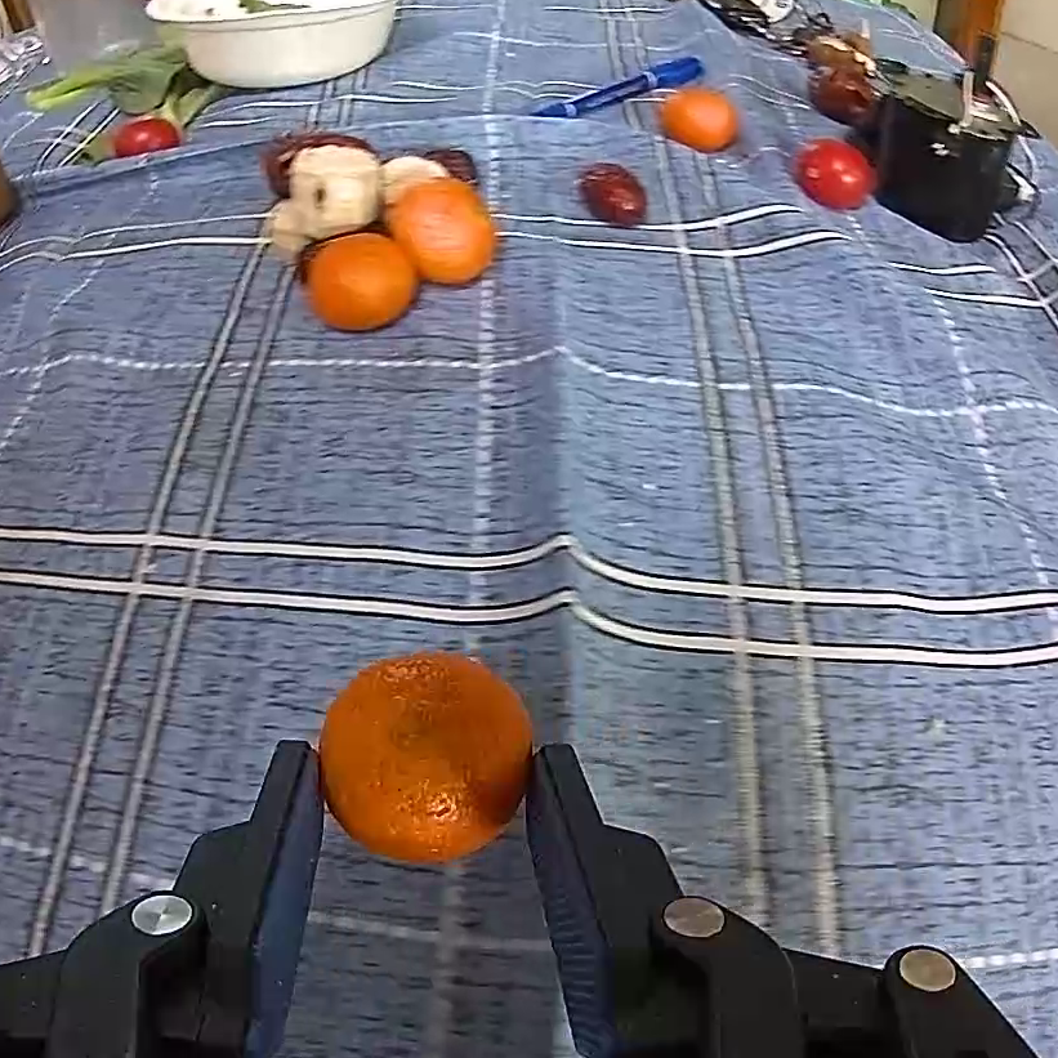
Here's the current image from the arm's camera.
(1) Which direction, right or left, would the orange located at (425, 741) need to go to end up on the other side of the dark round fruit located at (611, 188) as seen by the camera?
Solution: right
(2) From the camera's view, to catch the orange located at (425, 741) before it topples sideways into the blue pen located at (675, 72), put the support on its left or right side?
Solution: right
(3) If the rule is 'grab the blue pen located at (675, 72) unless it is farther from the camera than the orange located at (425, 741)', should the blue pen located at (675, 72) be grabbed?
Solution: no
(4) After turning this image 90 degrees to the right, is the white bowl located at (339, 21) in the top or bottom half?
Solution: top
